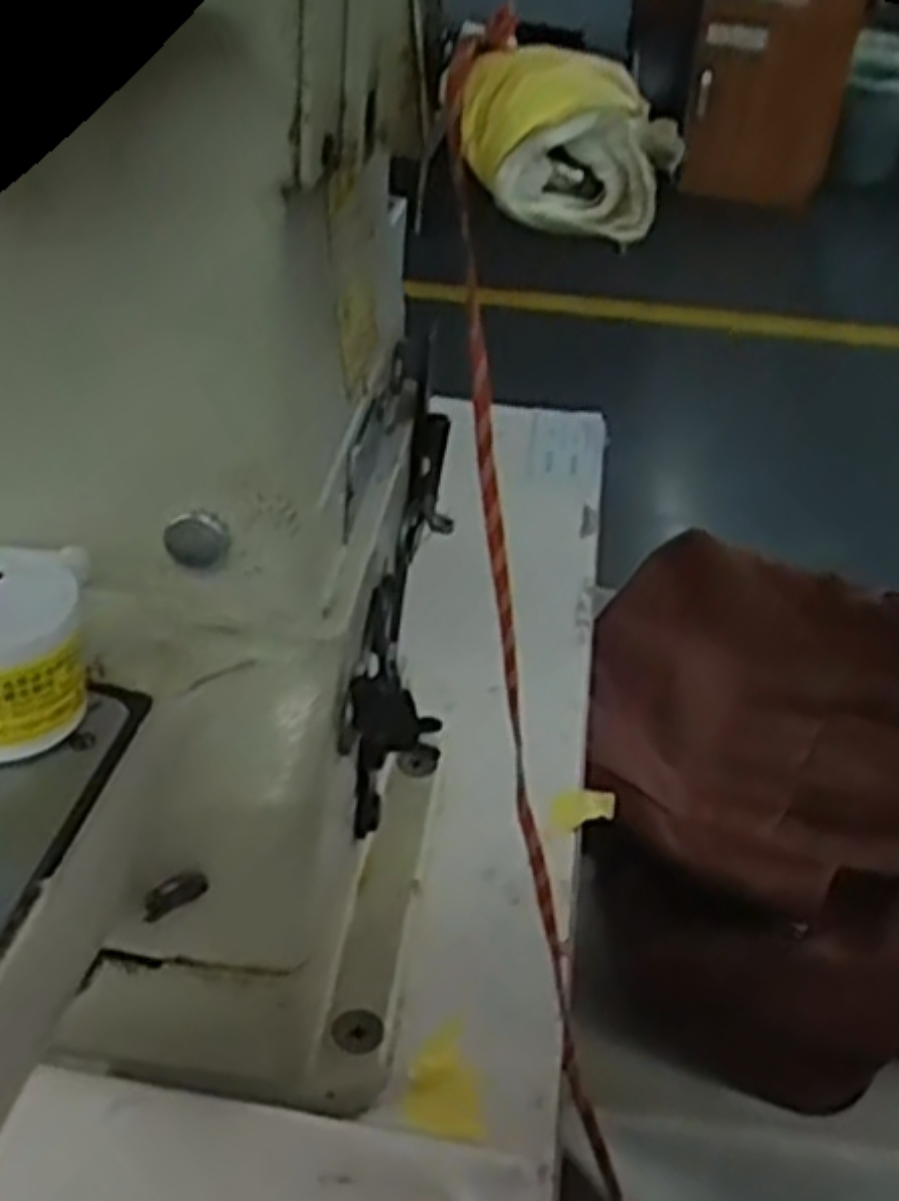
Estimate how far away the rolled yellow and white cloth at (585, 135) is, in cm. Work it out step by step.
Endpoints: (460, 143), (684, 143)
True size ≈ 4.4 cm
Apparent size = 684 − 460 = 224 px
Focal length ≈ 1270 px
Depth = focal length × true size ÷ apparent size = 1270 × 4.4 ÷ 224 = 24.9 cm
